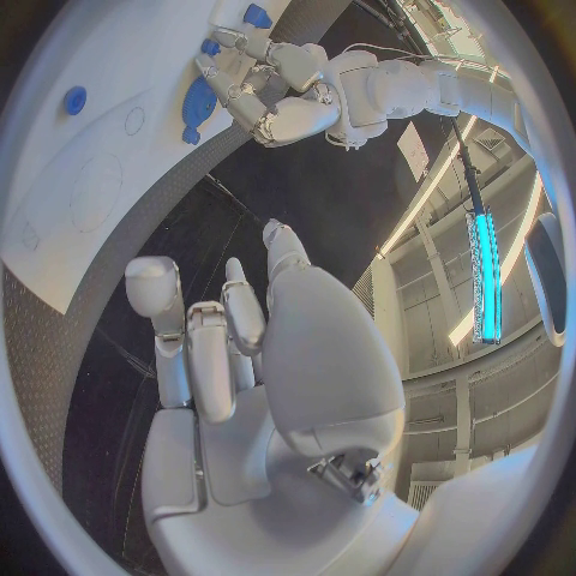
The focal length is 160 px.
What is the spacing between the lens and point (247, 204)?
927 millimetres

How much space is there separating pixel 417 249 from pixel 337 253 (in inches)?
108.51

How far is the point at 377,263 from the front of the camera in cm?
237.0

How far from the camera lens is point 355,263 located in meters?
1.119

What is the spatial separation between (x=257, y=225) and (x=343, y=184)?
577 mm

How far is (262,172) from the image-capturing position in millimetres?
845

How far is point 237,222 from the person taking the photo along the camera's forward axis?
0.920 m

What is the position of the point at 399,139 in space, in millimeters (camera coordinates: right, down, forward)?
(741, -752, 700)

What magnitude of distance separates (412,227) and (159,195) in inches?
148.62

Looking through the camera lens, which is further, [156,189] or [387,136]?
[387,136]

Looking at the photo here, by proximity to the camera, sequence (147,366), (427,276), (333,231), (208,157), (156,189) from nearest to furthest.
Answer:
(156,189), (208,157), (147,366), (333,231), (427,276)

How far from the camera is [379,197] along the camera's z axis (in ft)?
2.916

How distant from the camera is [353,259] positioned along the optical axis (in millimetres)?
1103

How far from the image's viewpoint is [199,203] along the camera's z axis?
2.633 ft

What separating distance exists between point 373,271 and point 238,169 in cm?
214.6

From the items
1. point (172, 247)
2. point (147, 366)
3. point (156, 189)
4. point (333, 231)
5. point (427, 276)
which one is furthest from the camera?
point (427, 276)

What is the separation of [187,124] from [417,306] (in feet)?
11.454

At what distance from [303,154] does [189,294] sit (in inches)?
33.56

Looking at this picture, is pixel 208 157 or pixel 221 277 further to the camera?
pixel 221 277

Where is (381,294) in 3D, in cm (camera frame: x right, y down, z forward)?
(146.4, 8.8, 213.9)

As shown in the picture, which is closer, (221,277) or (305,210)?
(221,277)

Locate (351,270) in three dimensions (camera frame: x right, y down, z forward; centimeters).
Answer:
(51.4, -10.0, 114.6)

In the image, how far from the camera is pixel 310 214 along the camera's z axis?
37.88 inches
